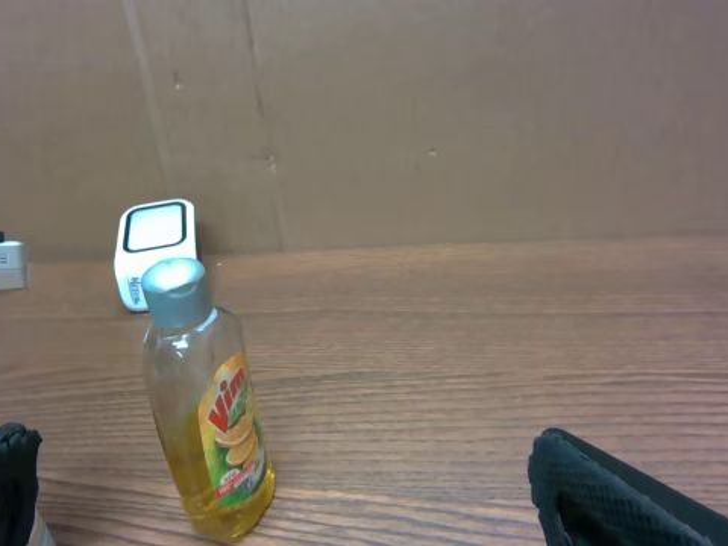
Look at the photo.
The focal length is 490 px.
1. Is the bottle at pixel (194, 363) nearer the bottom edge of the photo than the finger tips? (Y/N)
N.
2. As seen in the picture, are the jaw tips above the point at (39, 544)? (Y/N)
Y.
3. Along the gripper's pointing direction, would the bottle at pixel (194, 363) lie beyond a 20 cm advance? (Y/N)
N.
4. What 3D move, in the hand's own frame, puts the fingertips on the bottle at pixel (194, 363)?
Left by 50 mm / down by 70 mm / forward by 127 mm.
